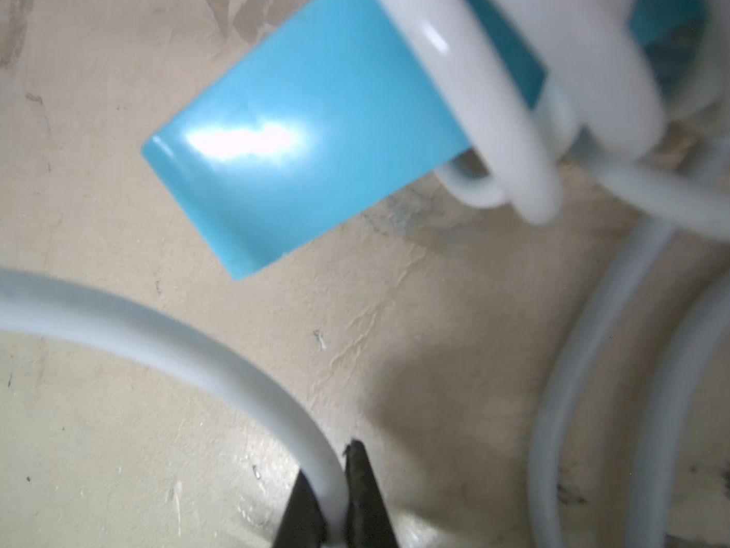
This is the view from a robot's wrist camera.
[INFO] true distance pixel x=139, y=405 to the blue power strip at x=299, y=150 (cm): 14.2
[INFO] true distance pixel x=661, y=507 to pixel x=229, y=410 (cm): 13.0
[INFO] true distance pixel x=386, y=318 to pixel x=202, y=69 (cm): 12.3
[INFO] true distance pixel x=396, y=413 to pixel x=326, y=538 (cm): 4.5
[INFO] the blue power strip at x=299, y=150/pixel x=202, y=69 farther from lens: pixel x=202, y=69
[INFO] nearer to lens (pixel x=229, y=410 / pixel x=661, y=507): pixel x=661, y=507
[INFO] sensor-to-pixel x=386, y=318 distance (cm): 11.5
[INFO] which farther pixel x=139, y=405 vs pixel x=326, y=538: pixel x=139, y=405
